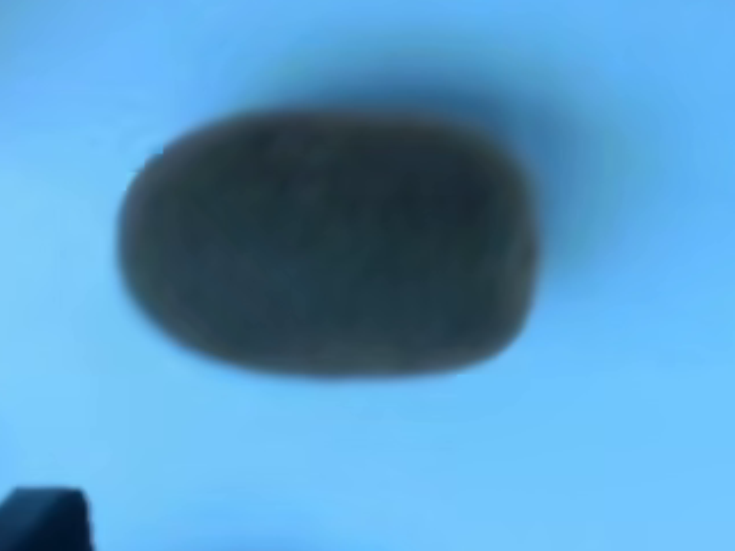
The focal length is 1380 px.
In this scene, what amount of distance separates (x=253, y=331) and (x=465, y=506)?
80 mm

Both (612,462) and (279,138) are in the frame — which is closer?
(279,138)

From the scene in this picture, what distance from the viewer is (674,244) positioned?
28.8 cm

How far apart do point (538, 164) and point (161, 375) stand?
0.095 m

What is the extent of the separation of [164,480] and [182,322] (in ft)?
0.227

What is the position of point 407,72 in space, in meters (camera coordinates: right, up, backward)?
(0.008, 0.042, -0.286)

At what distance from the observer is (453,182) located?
0.247m

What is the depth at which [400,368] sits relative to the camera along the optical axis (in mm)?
258

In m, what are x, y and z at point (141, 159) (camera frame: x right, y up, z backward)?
(-0.048, 0.025, -0.298)

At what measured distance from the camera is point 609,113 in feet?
0.929

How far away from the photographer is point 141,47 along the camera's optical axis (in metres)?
0.292

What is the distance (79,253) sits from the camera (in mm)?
305

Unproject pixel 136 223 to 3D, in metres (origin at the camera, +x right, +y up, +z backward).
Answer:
(-0.042, 0.010, -0.256)

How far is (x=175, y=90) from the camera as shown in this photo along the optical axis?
293 millimetres

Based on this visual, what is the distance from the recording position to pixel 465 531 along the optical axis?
309mm

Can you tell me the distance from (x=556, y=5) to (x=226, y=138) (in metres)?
0.075

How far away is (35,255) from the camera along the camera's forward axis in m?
0.306

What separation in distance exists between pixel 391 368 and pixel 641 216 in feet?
0.221

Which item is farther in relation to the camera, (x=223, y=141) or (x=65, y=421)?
(x=65, y=421)

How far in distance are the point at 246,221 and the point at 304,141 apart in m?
0.018
